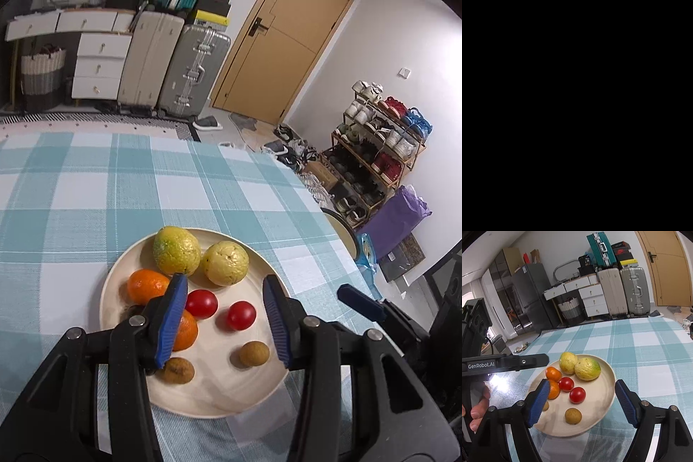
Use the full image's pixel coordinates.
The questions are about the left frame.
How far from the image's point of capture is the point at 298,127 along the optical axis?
2486mm

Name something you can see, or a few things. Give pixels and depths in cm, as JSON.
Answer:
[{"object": "plate", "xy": [114, 284], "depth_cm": 19.5}]

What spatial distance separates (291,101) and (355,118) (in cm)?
129.2

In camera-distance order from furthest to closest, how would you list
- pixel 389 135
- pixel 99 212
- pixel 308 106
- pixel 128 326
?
pixel 308 106, pixel 389 135, pixel 99 212, pixel 128 326

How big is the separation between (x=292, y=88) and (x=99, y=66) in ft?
7.426

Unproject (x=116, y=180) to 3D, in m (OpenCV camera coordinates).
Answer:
(-0.182, -0.079, 0.305)

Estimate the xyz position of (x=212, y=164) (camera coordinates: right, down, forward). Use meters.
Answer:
(-0.040, -0.138, 0.442)

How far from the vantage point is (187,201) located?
0.349 meters

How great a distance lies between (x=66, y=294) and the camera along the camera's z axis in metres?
0.178

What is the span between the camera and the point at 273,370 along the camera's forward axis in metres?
0.203

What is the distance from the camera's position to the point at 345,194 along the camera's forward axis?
1700 mm

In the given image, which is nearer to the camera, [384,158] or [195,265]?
[195,265]

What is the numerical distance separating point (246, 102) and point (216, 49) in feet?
3.888

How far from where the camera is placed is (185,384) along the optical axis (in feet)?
0.583

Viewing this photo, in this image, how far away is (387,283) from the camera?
4.712ft

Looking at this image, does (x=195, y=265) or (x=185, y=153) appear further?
(x=185, y=153)

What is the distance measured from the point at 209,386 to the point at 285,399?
100mm

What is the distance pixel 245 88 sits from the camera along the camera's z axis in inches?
83.46
